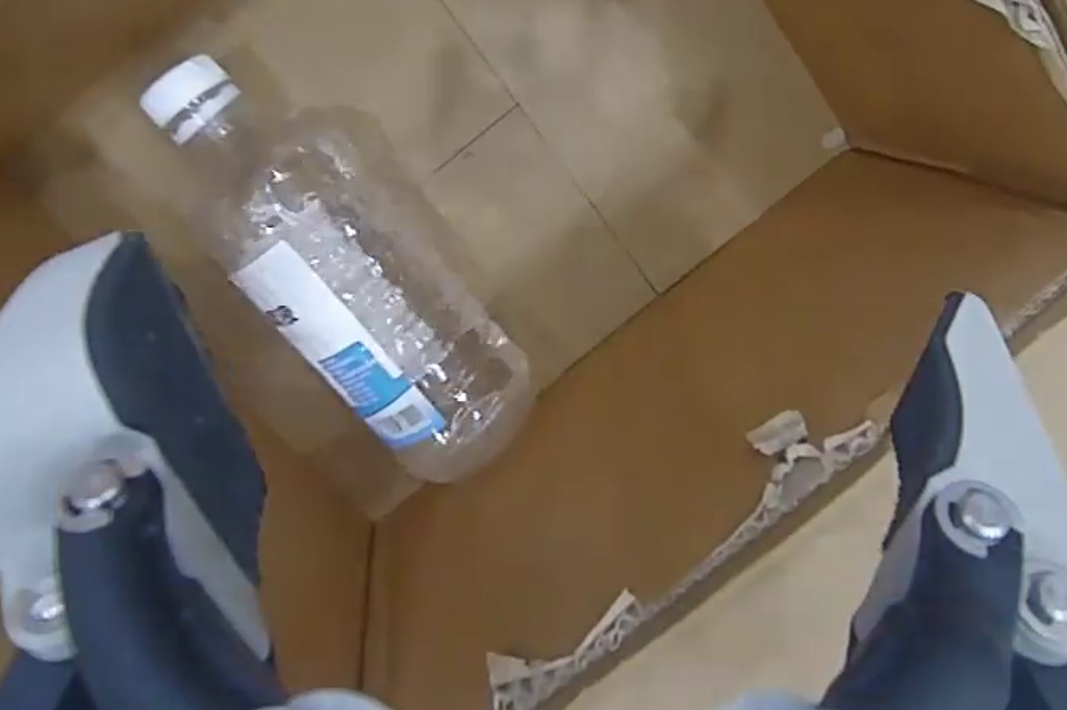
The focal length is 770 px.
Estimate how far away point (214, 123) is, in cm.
30.3
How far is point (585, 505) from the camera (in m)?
0.270
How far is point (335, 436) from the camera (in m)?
0.350
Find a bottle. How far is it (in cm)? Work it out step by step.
Pixel: (304, 234)
Edges: (177, 64), (488, 457)
Size in pixels = √((488 − 177)² + (457 − 64)²) = 501 px
Physical size ≈ 18.8 cm
Distance from the camera = focal length × physical size ÷ size in pixels = 770 × 18.8 ÷ 501 = 28.9 cm
